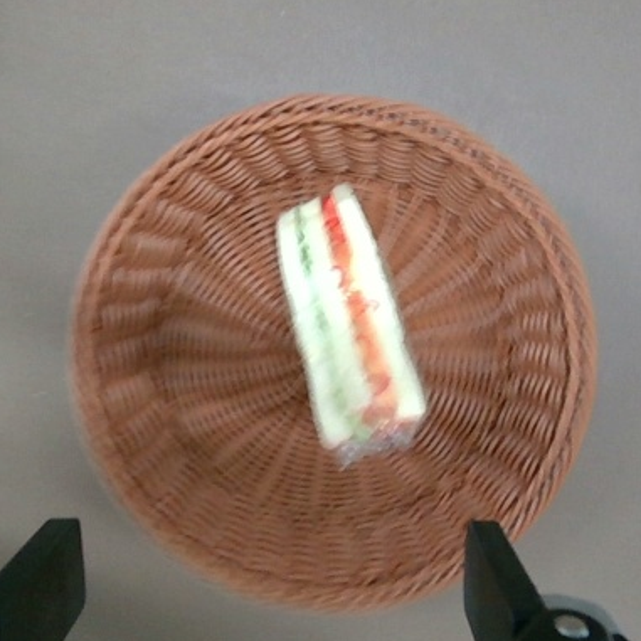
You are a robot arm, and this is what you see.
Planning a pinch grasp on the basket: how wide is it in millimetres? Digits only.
287

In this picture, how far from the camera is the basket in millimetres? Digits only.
406

